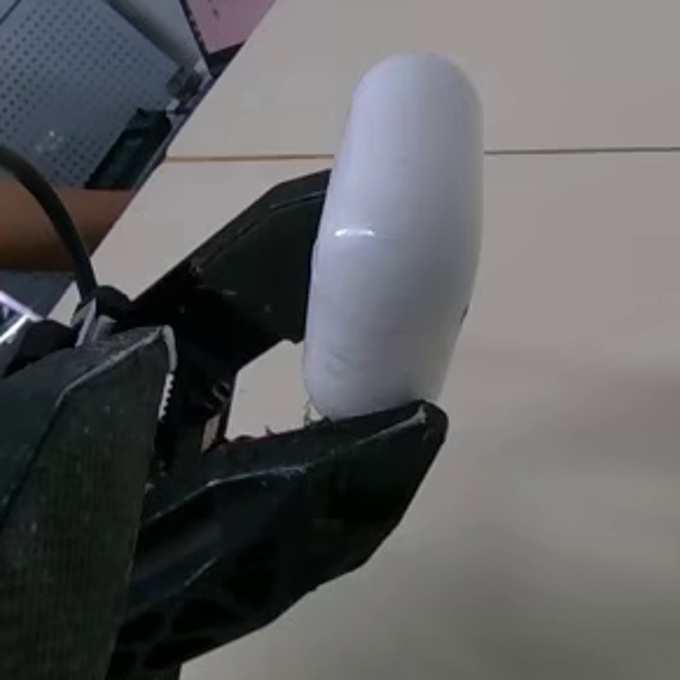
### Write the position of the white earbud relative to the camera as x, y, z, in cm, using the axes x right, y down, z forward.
(-0.1, -0.5, 11.6)

